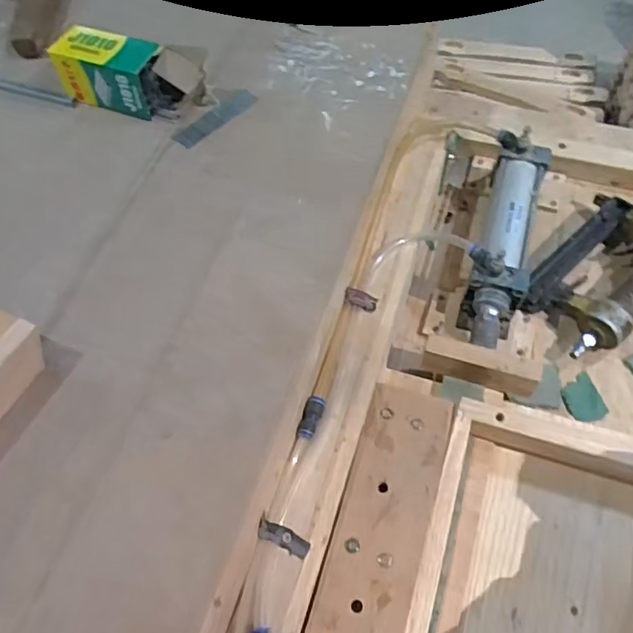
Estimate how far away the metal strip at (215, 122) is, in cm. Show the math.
Edges: (178, 142), (250, 92)
Physical size ≈ 10.1 cm
Size in pixels = √((250 - 178)² + (142 - 92)²) = 88 px
Focal length ≈ 550 px
Distance from the camera = focal length · physical size / size in pixels = 550 · 10.1 / 88 = 63.1 cm
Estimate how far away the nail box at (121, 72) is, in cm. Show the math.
Edges: (51, 63), (213, 96)
Physical size ≈ 18.7 cm
Size in pixels = √((213 - 51)² + (96 - 63)²) = 165 px
Distance from the camera = focal length · physical size / size in pixels = 550 · 18.7 / 165 = 62.3 cm
